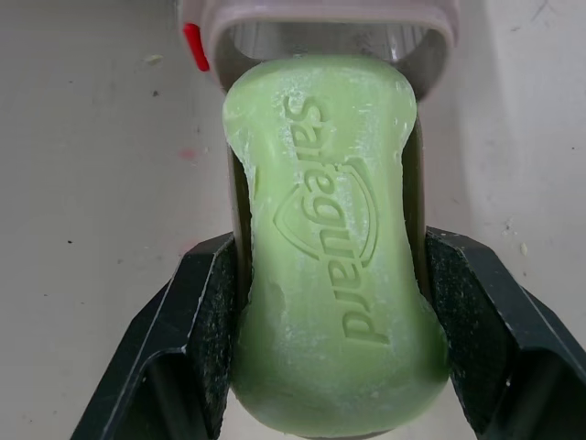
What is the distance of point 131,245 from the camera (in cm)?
12.2

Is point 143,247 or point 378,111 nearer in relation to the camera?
point 378,111

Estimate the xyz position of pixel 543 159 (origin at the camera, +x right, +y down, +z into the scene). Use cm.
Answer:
(9.2, -2.3, 13.1)

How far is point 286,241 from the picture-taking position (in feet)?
0.247

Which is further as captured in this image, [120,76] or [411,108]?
[120,76]

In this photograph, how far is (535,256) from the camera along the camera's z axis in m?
0.123

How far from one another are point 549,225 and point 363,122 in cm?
9.1

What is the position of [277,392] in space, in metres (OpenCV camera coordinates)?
(-0.003, 0.034, 0.071)

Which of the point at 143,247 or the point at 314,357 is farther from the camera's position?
the point at 143,247

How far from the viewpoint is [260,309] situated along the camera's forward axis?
75 millimetres

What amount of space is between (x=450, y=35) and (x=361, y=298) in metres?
0.079

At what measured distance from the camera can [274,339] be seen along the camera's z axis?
0.072 metres

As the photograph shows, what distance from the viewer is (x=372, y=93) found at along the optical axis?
0.082 meters

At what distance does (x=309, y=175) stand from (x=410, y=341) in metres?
0.040

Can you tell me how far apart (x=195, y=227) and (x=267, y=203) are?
2.04 inches

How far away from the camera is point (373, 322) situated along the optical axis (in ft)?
0.232

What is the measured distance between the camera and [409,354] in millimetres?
71

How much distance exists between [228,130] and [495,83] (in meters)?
0.109

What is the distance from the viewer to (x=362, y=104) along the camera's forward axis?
8.1cm

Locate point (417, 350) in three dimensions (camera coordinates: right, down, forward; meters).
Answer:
(0.025, 0.026, 0.071)

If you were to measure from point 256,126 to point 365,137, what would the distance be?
25 mm
